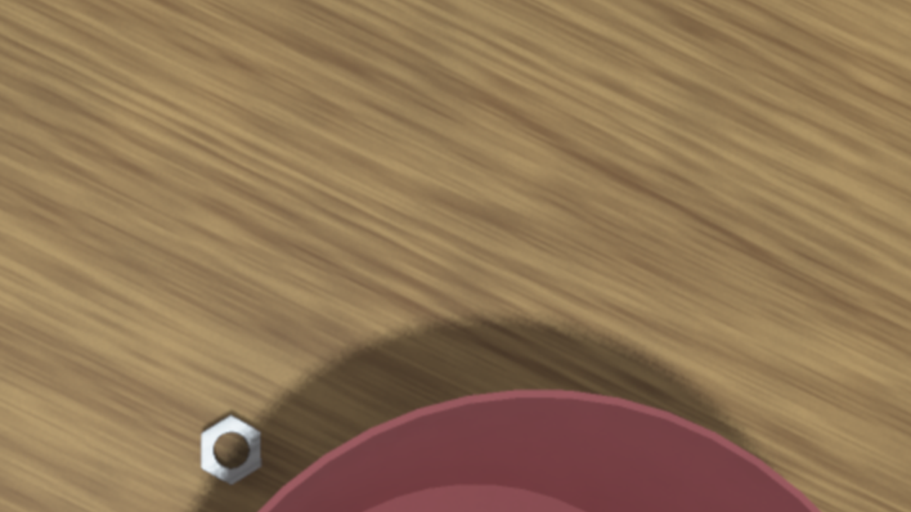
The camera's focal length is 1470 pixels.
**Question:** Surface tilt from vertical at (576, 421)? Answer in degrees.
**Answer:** 11

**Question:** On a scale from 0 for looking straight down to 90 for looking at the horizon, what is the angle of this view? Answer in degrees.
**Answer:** 13

